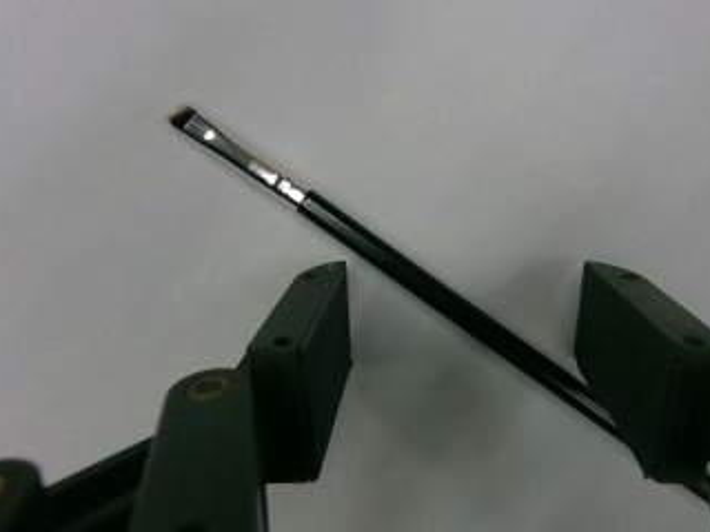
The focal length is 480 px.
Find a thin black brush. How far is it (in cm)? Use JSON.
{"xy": [400, 267], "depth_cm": 11.2}
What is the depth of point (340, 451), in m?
0.114
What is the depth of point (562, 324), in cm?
11.2
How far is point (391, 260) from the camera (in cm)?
11.2
